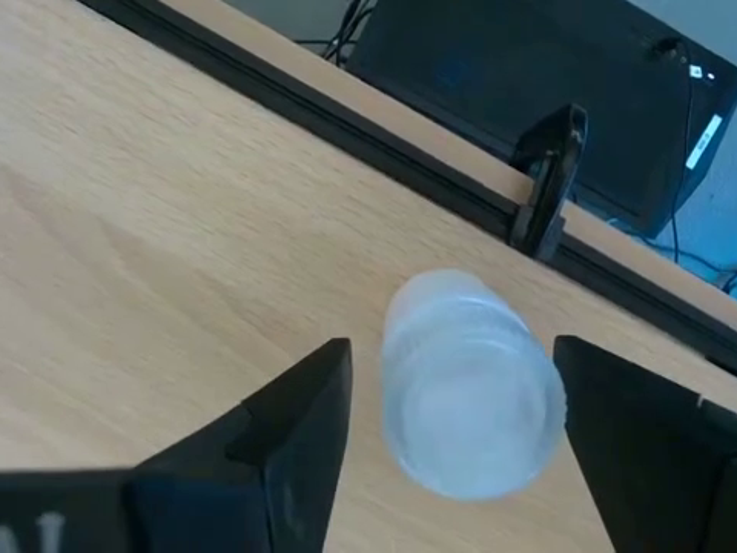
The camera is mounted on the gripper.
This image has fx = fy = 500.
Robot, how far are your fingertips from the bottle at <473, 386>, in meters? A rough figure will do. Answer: The gap is 0.02 meters.
